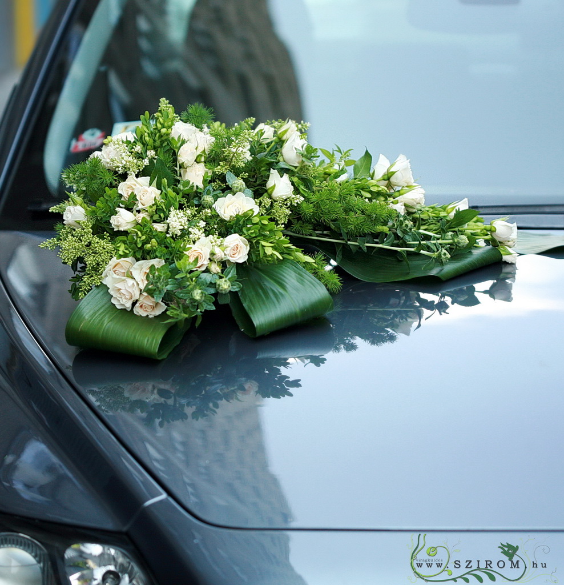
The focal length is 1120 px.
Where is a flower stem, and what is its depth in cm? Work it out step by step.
Location: (358, 244)
Opposite edges: (283, 232), (434, 253)
Apparent size = √((434 − 283)² + (253 − 232)²) = 152 px
Actual size ≈ 20.1 cm
Distance from the camera = focal length × actual size / apparent size = 1120 × 20.1 / 152 = 148.1 cm
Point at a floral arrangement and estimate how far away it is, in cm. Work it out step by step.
Location: (245, 228)
Opposite edges: (45, 243), (511, 225)
Apparent size = √((511 − 45)² + (243 − 225)²) = 466 px
Actual size ≈ 58.7 cm
Distance from the camera = focal length × actual size / apparent size = 1120 × 58.7 / 466 = 141.1 cm
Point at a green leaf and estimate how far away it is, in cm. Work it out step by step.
Location: (402, 268)
Opposite edges: (292, 240), (497, 261)
Apparent size = √((497 − 292)² + (261 − 240)²) = 206 px
Actual size ≈ 27.4 cm
Distance from the camera = focal length × actual size / apparent size = 1120 × 27.4 / 206 = 149.0 cm
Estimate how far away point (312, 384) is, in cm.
119.5
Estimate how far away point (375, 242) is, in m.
1.491
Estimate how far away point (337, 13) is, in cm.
174.1
